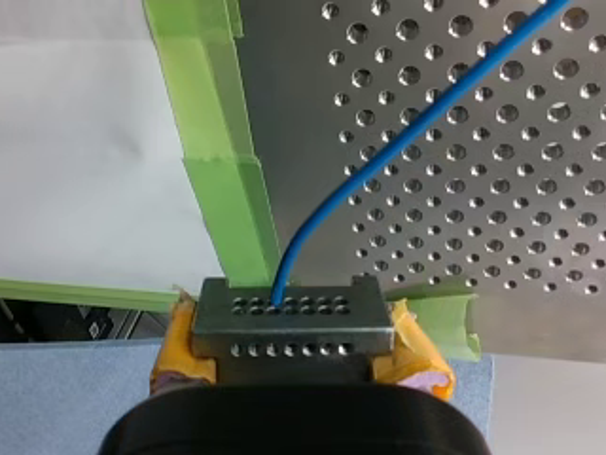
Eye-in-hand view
(1) Is the point at (576, 296) nearer the camera than the perforated table at pixel (538, 190) is?
Solution: no
(2) Hey, which is nearer the camera, the point at (447, 237) or the point at (160, 302)?
Solution: The point at (447, 237) is the nearer one.
(3) Tell me the distance from the viewpoint to the point at (582, 182).
Solution: 267mm from the camera.
(4) Checking: how far is the point at (356, 137) from my camera right now?
Solution: 276mm.
(5) What's the camera's distance to the point at (491, 110)?
Solution: The point at (491, 110) sits about 251mm away.
(6) Distance of the point at (523, 167) from the lens?
Solution: Somewhere near 271mm.
